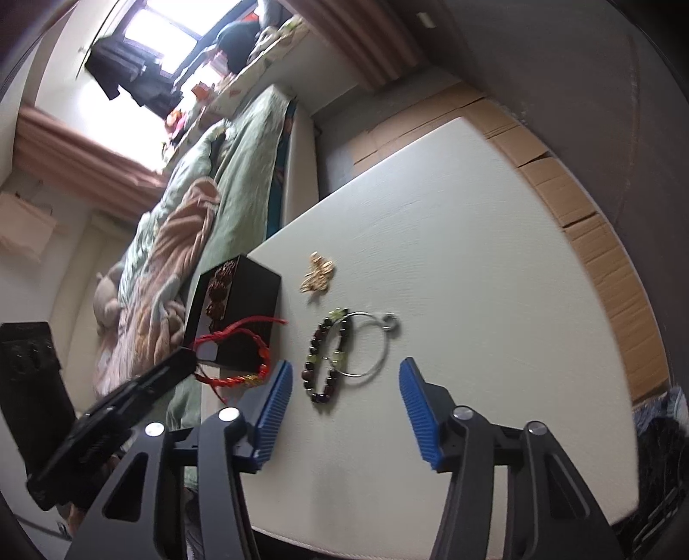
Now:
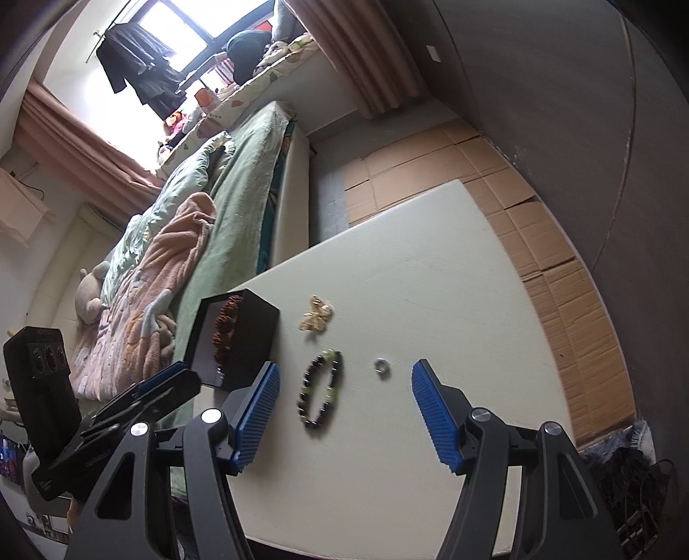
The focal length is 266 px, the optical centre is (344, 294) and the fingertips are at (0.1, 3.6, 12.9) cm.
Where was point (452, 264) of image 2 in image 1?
[461, 201]
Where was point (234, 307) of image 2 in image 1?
[227, 273]
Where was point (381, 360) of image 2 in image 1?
[389, 315]
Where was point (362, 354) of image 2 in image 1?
[369, 310]
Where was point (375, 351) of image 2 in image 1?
[382, 305]
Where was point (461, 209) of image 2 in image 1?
[465, 145]
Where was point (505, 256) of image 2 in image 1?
[521, 187]
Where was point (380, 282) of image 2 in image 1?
[384, 230]
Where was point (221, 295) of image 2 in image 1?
[218, 266]
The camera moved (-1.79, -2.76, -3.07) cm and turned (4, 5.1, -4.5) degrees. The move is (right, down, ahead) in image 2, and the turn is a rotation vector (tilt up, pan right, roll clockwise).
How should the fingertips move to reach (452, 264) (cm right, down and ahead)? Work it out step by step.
Same point in image 1: (461, 201)
Lens distortion: too large to triangulate
Depth ≈ 23.3 cm
Right of the camera ≈ 10.1 cm
Down from the camera ≈ -2.8 cm
Offset = (right, down, depth) - fingertips = (10.1, -2.8, 23.3) - (0.1, 3.6, 12.9) = (10.0, -6.4, 10.4) cm
Is that point where the fingertips would close? no
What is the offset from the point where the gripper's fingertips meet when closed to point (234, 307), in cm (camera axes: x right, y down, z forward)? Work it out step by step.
Same point in image 1: (227, 273)
Lens distortion: small
Corrected for the turn = (227, 273) rotated by (-4, -5.1, 4.5) degrees = (200, 281)
Shift in x = 200 - 234 = -34 px
Pixels from centre = 200 - 344 = -144 px
Depth = (focal length * move right - pixels from centre * move ahead) / shift = (266 * (-1.79) - (-144) * (-3.07)) / (-34) = (-476.14 - 442.08) / (-34) = -918.22 / (-34) = 27.0 cm
Right of the camera ≈ -11.9 cm
Down from the camera ≈ 1.4 cm
Offset = (right, down, depth) - fingertips = (-11.9, 1.4, 27.0) - (0.1, 3.6, 12.9) = (-12.0, -2.2, 14.1) cm
Is that point where the fingertips would close? no
